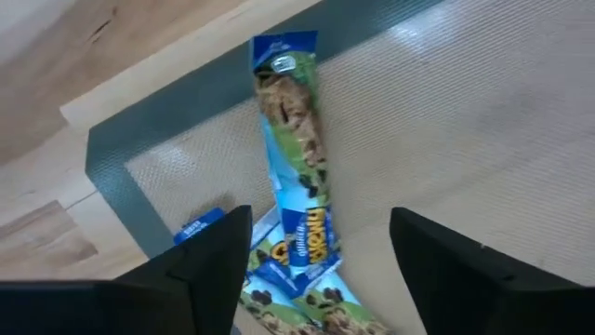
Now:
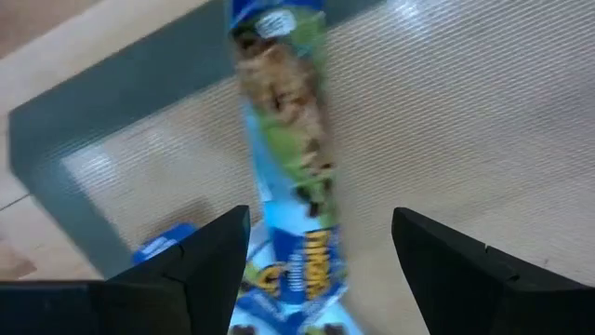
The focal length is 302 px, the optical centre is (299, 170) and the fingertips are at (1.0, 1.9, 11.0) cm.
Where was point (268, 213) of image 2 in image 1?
[279, 199]
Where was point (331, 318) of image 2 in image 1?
[329, 284]
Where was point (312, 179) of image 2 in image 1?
[310, 169]
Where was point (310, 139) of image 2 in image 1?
[309, 140]
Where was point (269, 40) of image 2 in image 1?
[279, 74]
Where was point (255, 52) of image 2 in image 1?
[269, 83]
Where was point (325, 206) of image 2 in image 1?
[320, 189]
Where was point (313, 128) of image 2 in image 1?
[310, 133]
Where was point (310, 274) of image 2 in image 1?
[312, 242]
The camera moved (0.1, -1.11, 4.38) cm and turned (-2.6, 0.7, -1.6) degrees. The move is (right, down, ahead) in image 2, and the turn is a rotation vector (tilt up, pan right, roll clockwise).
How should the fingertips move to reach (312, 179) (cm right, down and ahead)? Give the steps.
Same point in image 1: (310, 169)
Lens distortion: small
Without the rotation = (310, 169) rotated by (2.6, -0.7, 1.6) degrees = (307, 156)
Disparity in y = 156 − 179 = -23 px
Pixels from centre = 156 − 170 = -14 px
Depth = (focal length × move down − pixels from centre × move ahead) / disparity = (302 × (-1.11) − (-14) × 4.38) / (-23) = (-335.22 − (-61.32)) / (-23) = -273.9 / (-23) = 11.9 cm
Right of the camera = (x − centre x) × depth / focal length = (312 − 299) × 11.9 / 302 = 0.5 cm
Down from the camera = (y − centre y) × depth / focal length = (179 − 170) × 11.9 / 302 = 0.4 cm
Offset = (right, down, depth) − fingertips = (0.5, 0.4, 11.9) − (1.0, 1.9, 11.0) = (-0.5, -1.5, 0.9) cm
Between the fingers? maybe
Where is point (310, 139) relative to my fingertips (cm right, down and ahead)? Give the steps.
Same point in image 1: (309, 140)
Lens distortion: small, but the shift is too small to rely on once the turn is undone
Depth by eye ≈ 11.0 cm
Right of the camera = (x − centre x) × depth / focal length = (310 − 299) × 11.0 / 302 = 0.4 cm
Down from the camera = (y − centre y) × depth / focal length = (139 − 170) × 11.0 / 302 = -1.1 cm
Offset = (right, down, depth) − fingertips = (0.4, -1.1, 11.0) − (1.0, 1.9, 11.0) = (-0.6, -3.0, 0.0) cm
Between the fingers? no
